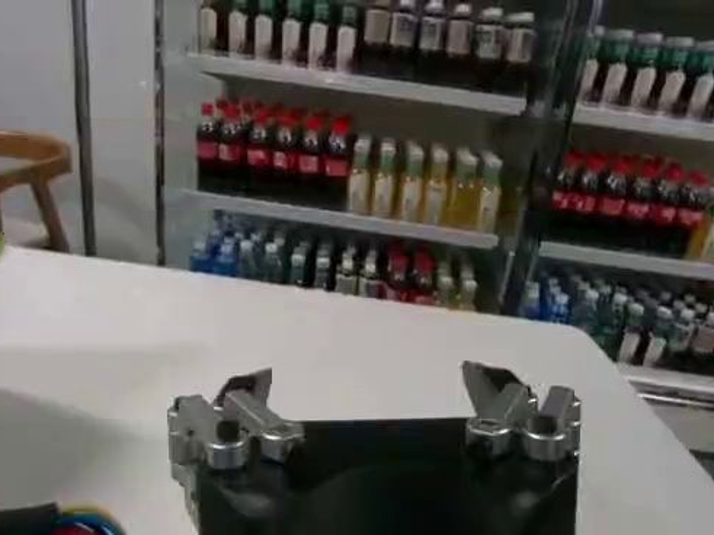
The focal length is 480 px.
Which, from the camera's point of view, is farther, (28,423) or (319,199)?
(319,199)

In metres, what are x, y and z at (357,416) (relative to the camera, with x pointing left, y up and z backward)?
(0.000, -0.126, -0.405)

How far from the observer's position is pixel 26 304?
20.14 inches

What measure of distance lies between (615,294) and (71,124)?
205.9cm

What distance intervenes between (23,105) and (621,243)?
221.8 cm

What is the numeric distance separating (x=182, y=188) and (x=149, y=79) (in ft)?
2.351

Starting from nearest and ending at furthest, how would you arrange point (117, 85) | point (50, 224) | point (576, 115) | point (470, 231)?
point (576, 115) < point (470, 231) < point (50, 224) < point (117, 85)

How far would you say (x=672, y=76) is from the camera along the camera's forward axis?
47.17 inches

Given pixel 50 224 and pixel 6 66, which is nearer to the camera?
pixel 50 224

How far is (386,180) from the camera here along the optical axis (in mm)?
1311

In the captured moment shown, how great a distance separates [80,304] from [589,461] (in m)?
0.527

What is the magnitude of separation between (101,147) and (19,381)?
1.816 metres

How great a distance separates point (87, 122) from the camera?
189.7 centimetres

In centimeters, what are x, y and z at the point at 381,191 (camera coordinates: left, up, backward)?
(-6.8, 20.7, -131.8)

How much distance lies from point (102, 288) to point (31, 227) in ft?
4.283

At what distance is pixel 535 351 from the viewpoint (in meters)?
0.563

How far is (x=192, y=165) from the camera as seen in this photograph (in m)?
1.393

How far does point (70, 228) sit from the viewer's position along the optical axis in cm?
205.2

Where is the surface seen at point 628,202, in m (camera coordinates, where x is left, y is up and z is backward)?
(-0.731, 0.174, -1.286)

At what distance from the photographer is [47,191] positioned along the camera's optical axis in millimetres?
1483

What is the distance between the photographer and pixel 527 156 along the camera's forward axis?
119.2 centimetres

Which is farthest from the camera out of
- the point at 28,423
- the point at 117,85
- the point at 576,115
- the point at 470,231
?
the point at 117,85
